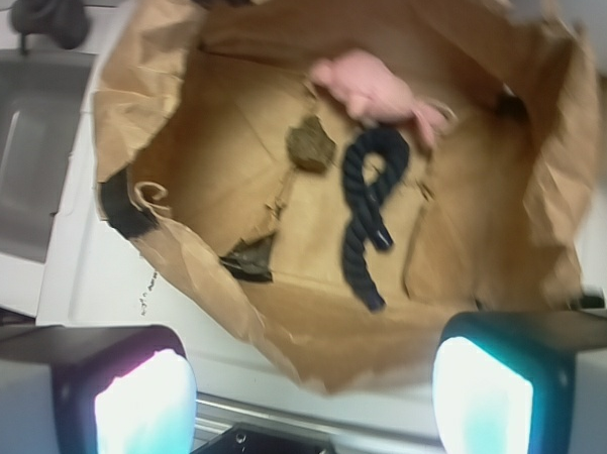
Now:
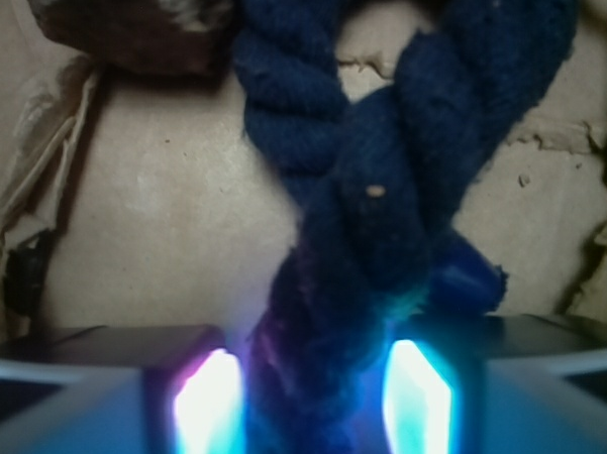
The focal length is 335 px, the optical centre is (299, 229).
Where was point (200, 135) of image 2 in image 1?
[324, 186]
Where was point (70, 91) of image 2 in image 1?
[293, 174]
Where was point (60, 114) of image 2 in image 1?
[291, 180]
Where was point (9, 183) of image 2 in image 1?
[281, 197]
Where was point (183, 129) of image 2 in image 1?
[320, 184]
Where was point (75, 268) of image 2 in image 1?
[292, 218]
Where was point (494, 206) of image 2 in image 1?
[397, 204]
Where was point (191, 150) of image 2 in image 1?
[322, 190]
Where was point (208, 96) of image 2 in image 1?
[326, 176]
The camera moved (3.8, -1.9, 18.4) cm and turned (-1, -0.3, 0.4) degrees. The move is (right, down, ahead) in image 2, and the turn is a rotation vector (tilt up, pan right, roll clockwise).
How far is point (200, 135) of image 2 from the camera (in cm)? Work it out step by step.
Match in image 1: (324, 186)
Lens distortion: small
Corrected for the turn = (324, 186) rotated by (1, 0.3, -0.4) degrees = (326, 180)
Shift in x = 326 - 200 = 126 px
Pixels from centre = 326 - 299 = 27 px
Depth = (focal length * move right - pixels from centre * move ahead) / shift = (335 * 3.8 - 27 * 18.4) / 126 = (1273 - 496.8) / 126 = 776.2 / 126 = 6.2 cm
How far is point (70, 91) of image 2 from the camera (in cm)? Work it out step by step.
Match in image 1: (293, 174)
Lens distortion: too large to triangulate
Depth by eye ≈ 5.6 cm
